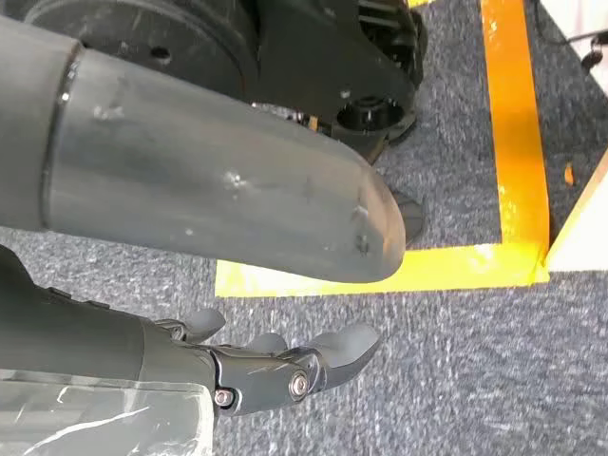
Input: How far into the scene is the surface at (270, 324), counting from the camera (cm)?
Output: 77.8 centimeters
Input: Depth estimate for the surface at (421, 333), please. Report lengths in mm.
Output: 677 millimeters
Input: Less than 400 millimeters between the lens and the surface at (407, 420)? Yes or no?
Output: no
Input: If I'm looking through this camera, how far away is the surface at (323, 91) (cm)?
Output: 29.4 centimeters
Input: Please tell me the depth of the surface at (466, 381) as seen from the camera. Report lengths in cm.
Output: 63.6 centimeters
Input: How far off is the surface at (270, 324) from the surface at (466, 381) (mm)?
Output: 344 millimeters
